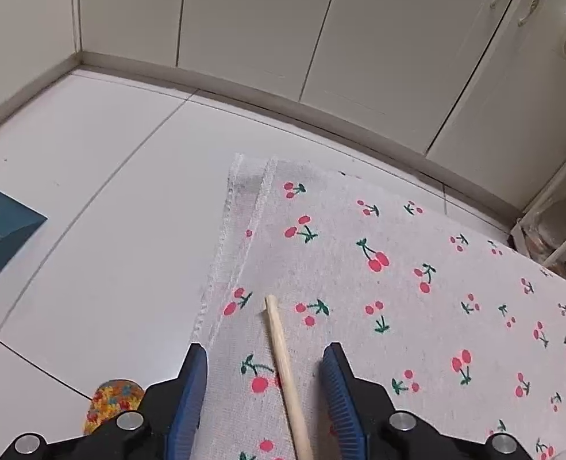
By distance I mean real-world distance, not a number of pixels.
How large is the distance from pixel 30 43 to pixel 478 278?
118.2cm

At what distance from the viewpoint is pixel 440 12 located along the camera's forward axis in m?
0.656

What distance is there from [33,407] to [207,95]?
3.091 feet

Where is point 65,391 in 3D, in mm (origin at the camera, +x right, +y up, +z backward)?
(-355, -258, -456)

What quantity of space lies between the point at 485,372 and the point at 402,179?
0.881 m

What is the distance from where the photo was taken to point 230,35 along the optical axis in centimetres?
86.0

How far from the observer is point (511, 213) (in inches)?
38.44

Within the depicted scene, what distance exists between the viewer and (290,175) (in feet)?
0.661

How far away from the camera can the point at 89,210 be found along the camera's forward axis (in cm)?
69.0

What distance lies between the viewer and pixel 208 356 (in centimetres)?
13.4

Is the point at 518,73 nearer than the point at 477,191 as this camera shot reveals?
Yes

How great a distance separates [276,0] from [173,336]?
800 millimetres

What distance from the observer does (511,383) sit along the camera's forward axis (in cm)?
15.0

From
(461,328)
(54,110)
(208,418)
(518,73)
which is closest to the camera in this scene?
(208,418)

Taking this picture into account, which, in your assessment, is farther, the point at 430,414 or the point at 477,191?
the point at 477,191

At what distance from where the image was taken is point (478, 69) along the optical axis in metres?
0.720

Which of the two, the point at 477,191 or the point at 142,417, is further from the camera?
the point at 477,191

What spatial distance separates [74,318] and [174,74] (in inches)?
31.23

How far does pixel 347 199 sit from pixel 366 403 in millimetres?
125

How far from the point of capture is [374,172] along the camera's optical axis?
95.9 cm

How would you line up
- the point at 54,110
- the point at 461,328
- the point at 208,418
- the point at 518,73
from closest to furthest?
the point at 208,418 < the point at 461,328 < the point at 518,73 < the point at 54,110

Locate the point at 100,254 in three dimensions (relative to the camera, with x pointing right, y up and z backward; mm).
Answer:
(-359, -42, -632)

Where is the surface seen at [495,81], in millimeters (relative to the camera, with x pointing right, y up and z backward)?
(538, 385, -723)
